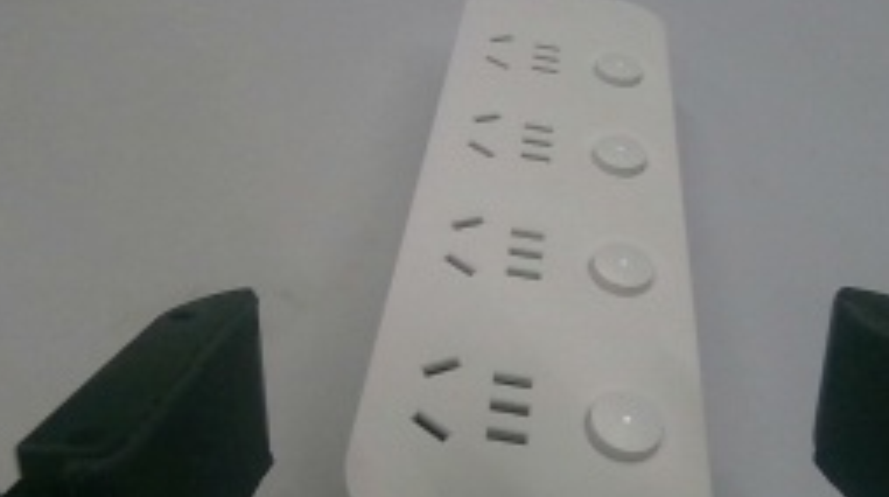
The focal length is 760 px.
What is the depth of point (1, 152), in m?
0.217
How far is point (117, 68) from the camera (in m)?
0.251
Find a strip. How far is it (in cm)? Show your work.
Pixel: (533, 299)
Endpoints: (379, 337), (694, 337)
Size in the image = 694 - 379 = 315 px
True size ≈ 6.6 cm
Distance from the camera = focal length · true size / size in the image = 760 · 6.6 / 315 = 15.9 cm
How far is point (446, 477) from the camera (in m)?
0.133
